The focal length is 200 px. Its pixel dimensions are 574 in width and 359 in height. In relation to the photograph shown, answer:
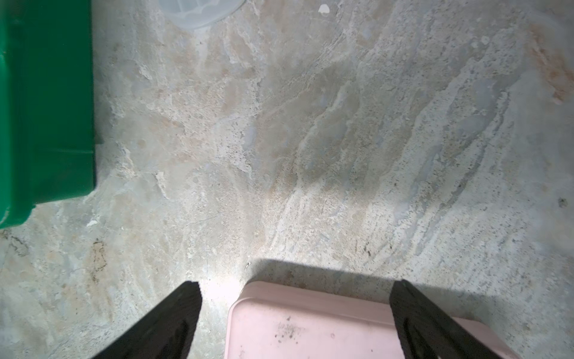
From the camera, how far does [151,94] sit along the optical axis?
0.588ft

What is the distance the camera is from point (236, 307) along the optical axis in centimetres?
14.8

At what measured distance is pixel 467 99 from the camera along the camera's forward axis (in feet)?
0.489

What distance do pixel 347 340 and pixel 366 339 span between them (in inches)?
0.50

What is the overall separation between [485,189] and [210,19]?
0.823ft

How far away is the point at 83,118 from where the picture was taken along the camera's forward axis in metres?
0.177

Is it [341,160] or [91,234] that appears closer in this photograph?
[341,160]

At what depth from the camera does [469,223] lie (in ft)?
0.503

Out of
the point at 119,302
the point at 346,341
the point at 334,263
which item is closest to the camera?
the point at 346,341

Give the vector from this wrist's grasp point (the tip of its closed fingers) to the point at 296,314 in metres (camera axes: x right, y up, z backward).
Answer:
(0.005, -0.039, -0.047)

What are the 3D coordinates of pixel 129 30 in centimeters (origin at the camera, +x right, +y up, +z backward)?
(-14.2, 12.2, -17.9)

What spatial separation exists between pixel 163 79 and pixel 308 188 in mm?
155

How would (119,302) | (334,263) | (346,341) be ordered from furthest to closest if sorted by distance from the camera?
(119,302) > (334,263) > (346,341)

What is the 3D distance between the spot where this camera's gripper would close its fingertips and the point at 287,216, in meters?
0.078

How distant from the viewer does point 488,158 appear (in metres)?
0.149

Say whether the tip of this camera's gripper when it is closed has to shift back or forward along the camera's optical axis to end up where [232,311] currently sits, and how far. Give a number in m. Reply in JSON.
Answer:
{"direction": "forward", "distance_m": 0.054}

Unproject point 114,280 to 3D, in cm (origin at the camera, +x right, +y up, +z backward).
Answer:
(-16.5, -9.0, -18.9)

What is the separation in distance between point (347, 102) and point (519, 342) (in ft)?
0.719

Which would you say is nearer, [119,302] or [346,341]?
[346,341]

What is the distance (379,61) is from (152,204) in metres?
0.223

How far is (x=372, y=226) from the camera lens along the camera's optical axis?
0.162 m

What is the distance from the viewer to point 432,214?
0.156 meters

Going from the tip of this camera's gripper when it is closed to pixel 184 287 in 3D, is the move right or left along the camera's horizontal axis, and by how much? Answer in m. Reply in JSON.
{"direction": "left", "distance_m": 0.045}

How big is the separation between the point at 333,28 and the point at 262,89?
71 millimetres

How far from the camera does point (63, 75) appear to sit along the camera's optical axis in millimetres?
166

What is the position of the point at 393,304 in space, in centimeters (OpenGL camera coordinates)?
(4.9, -5.5, -9.4)
